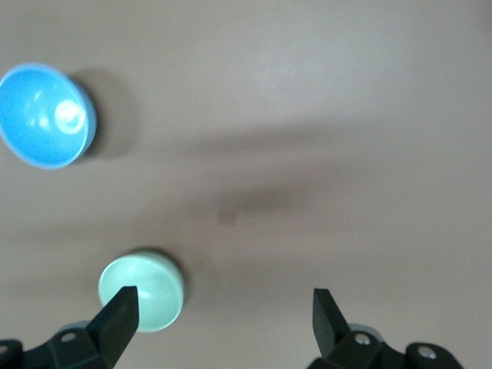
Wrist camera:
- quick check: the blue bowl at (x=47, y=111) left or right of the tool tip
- I'd say left.
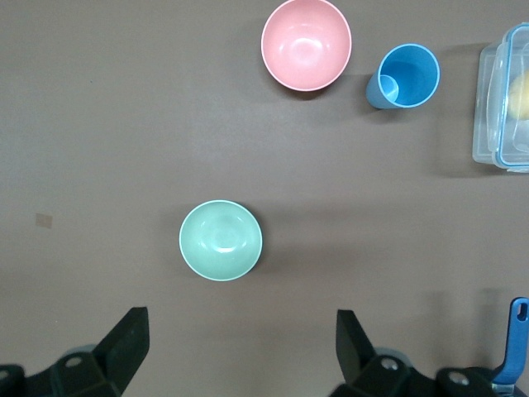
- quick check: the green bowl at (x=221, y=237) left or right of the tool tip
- I'd say left.
